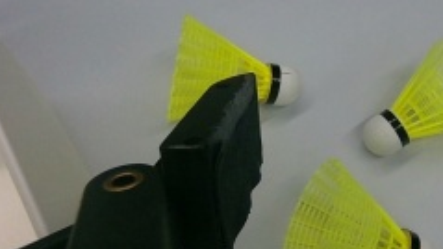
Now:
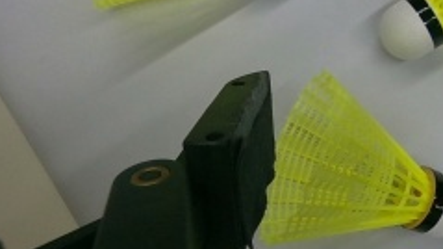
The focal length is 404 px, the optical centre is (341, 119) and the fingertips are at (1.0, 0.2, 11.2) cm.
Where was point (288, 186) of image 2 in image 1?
out of view
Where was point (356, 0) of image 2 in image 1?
[345, 117]
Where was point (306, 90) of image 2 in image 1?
[314, 175]
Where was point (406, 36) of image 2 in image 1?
[382, 138]
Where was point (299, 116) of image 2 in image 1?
[308, 195]
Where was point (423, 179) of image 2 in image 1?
[402, 234]
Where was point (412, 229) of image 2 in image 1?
out of view
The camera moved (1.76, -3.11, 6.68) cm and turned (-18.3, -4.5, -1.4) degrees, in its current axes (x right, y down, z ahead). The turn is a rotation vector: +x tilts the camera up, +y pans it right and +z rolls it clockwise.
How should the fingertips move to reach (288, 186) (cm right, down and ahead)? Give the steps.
In image 1: out of view, so can't triangulate
Depth ≈ 17.4 cm
Right of the camera = (x - centre x) · depth / focal length = (288 - 341) · 17.4 / 404 = -2.3 cm
Down from the camera = (y - centre y) · depth / focal length = (186 - 119) · 17.4 / 404 = 2.9 cm
Offset = (right, down, depth) - fingertips = (-2.3, 2.9, 17.4) - (1.0, 0.2, 11.2) = (-3.3, 2.7, 6.2) cm
Between the fingers? no
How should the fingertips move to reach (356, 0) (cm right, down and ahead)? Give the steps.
In image 1: (345, 117)
Lens distortion: small
Without the rotation = (345, 117) rotated by (18.3, 4.5, 1.4) degrees = (380, -17)
Disparity in x = 380 - 356 = 24 px
Pixels from centre = 380 - 341 = 39 px
Depth = (focal length · move right - pixels from centre · move ahead) / disparity = (404 · 1.76 - 39 · 6.68) / 24 = (711.04 - 260.52) / 24 = 450.52 / 24 = 18.8 cm
Right of the camera = (x - centre x) · depth / focal length = (356 - 341) · 18.8 / 404 = 0.7 cm
Down from the camera = (y - centre y) · depth / focal length = (0 - 119) · 18.8 / 404 = -5.5 cm
Offset = (right, down, depth) - fingertips = (0.7, -5.5, 18.8) - (1.0, 0.2, 11.2) = (-0.3, -5.7, 7.6) cm
Between the fingers? no
